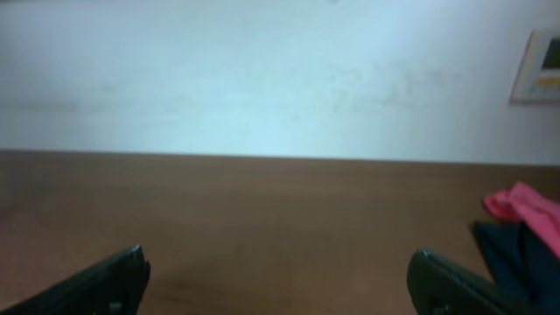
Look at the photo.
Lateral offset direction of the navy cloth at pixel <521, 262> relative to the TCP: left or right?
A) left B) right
B
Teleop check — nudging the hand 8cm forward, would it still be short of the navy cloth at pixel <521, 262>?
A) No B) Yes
B
